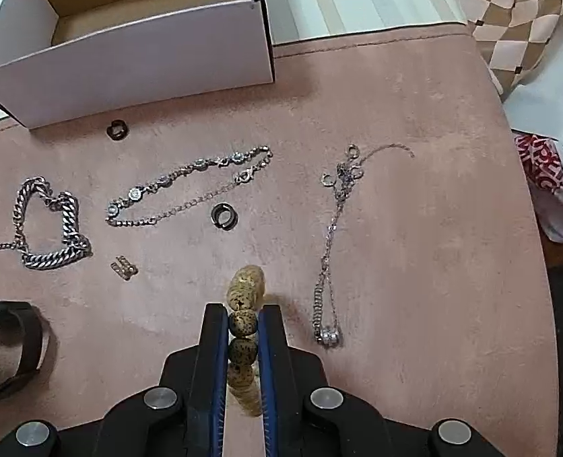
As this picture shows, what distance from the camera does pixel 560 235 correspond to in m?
0.609

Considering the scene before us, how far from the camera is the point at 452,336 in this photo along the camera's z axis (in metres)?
0.197

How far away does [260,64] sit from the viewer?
9.05 inches

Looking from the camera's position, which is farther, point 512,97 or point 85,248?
point 512,97

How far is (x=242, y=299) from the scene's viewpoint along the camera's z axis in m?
0.129

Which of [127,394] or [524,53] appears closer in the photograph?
[127,394]

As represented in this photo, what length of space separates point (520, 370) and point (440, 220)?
9.5 cm

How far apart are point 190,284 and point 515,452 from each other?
0.203 meters

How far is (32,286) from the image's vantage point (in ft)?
0.715

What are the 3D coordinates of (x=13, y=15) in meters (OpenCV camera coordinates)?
(-0.187, -0.150, 0.220)

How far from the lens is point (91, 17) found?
280 millimetres

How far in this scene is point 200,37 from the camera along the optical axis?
20.0 cm

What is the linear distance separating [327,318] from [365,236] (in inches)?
1.84

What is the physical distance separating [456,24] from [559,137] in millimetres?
366

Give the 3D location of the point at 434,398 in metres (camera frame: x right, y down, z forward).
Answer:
(0.079, 0.086, 0.188)

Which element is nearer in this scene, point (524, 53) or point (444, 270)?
point (444, 270)

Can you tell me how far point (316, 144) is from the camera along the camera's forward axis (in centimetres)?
23.3
